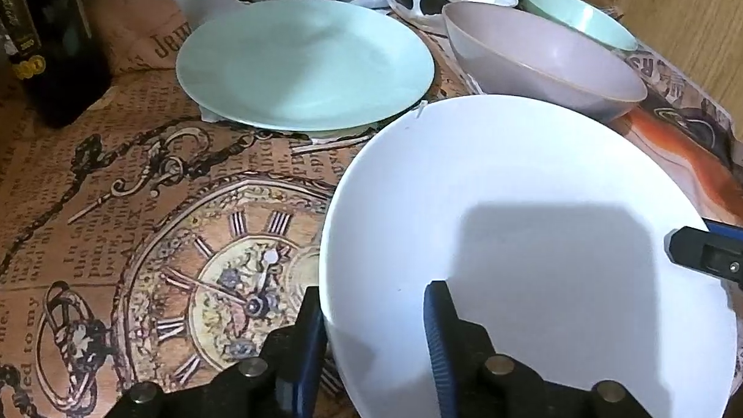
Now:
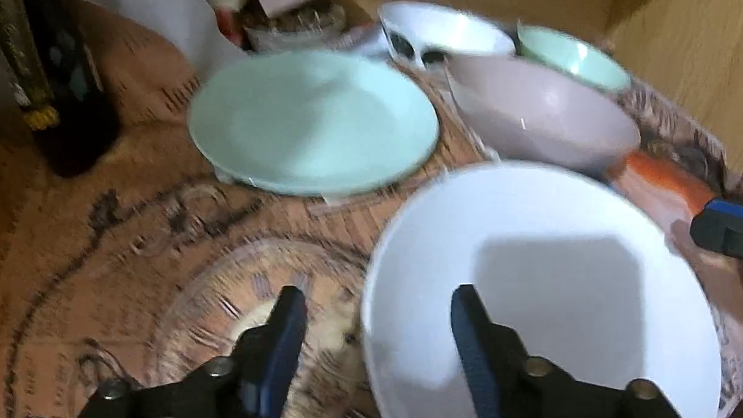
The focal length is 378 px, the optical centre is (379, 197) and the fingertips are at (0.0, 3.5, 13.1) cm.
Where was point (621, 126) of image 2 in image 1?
[628, 80]
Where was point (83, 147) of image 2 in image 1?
[72, 99]
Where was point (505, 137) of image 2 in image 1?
[504, 80]
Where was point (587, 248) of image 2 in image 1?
[590, 216]
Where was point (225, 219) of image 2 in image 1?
[207, 159]
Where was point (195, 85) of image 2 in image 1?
[187, 32]
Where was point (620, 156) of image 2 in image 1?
[626, 106]
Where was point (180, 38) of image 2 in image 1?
out of view
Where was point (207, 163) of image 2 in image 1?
[193, 105]
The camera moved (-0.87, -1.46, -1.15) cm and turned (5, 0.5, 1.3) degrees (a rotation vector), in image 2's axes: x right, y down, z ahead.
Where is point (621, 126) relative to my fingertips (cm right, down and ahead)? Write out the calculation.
Same point in image 1: (628, 80)
Lens distortion: too large to triangulate
Depth ≈ 25.1 cm
Right of the camera ≈ 19.3 cm
Down from the camera ≈ -5.7 cm
Offset = (right, down, depth) − fingertips = (19.3, -5.7, 25.1) − (0.0, 3.5, 13.1) = (19.3, -9.2, 12.0) cm
Between the fingers? no
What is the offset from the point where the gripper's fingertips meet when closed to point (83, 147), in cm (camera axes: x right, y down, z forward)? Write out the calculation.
Same point in image 1: (72, 99)
Lens distortion: too large to triangulate
Depth ≈ 21.6 cm
Right of the camera ≈ -22.1 cm
Down from the camera ≈ -3.8 cm
Offset = (right, down, depth) − fingertips = (-22.1, -3.8, 21.6) − (0.0, 3.5, 13.1) = (-22.1, -7.3, 8.5) cm
Between the fingers? no
